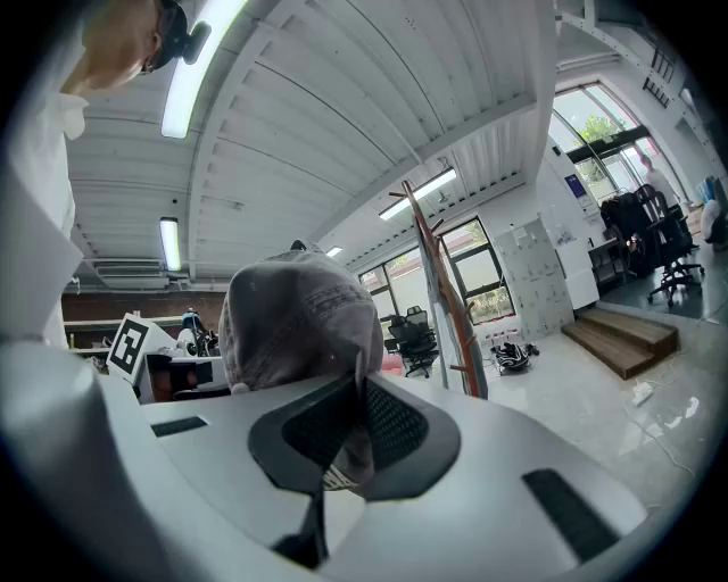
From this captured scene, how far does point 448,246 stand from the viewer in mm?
3771

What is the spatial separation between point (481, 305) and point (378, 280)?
2.749 m

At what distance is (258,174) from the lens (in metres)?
1.566

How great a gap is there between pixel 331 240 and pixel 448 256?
2.685m

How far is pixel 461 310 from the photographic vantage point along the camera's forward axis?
68.2 cm

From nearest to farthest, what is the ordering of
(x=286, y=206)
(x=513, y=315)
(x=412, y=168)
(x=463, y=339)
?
(x=463, y=339)
(x=412, y=168)
(x=286, y=206)
(x=513, y=315)

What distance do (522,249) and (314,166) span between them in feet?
11.119

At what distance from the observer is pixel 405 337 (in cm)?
322.2

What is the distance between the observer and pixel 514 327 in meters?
2.502

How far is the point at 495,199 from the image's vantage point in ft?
9.406

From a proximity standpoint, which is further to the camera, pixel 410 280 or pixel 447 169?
pixel 410 280

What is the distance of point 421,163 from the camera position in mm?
1751

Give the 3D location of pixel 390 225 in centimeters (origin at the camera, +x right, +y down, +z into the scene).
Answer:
(61.5, -133.0, 360.6)

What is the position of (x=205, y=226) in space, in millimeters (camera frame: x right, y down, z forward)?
(-2288, -879, 1935)

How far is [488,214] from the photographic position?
3015 millimetres

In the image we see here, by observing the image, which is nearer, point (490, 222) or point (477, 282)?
point (490, 222)

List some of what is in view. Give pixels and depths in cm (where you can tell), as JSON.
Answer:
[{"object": "rack", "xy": [446, 301], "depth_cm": 74.0}, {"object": "cap", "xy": [298, 319]}]

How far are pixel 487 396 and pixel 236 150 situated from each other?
8.699 feet
